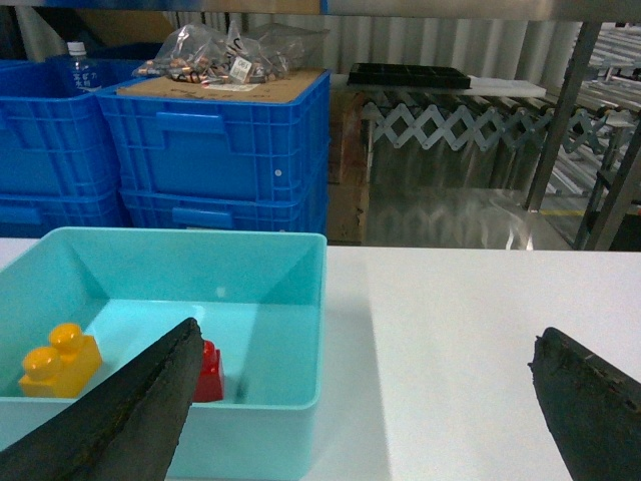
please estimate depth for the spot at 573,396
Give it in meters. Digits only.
0.084
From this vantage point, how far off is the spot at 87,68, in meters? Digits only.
0.873
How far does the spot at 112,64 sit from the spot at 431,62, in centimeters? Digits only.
151.1
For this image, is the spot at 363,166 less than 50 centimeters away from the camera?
No
